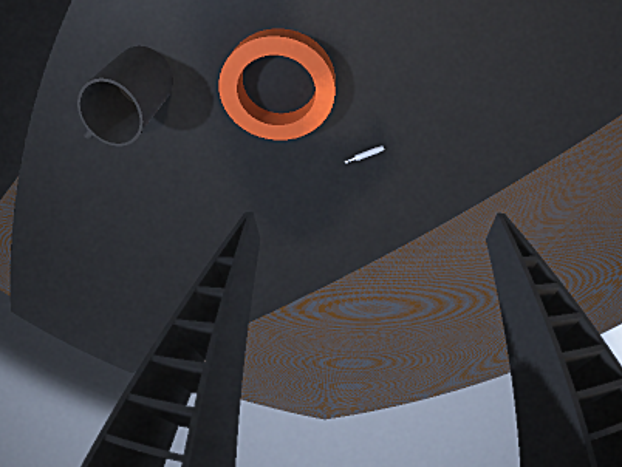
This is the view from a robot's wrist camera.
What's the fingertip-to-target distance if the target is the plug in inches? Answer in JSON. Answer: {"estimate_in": 11.2}
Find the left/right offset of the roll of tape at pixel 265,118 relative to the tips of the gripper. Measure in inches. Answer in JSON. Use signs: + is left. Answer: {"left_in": 3.6}
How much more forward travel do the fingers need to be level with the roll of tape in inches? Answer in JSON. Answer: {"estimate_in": 9.0}
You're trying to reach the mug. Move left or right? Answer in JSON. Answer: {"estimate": "left"}
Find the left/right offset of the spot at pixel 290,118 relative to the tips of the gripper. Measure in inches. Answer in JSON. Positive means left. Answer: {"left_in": 2.7}
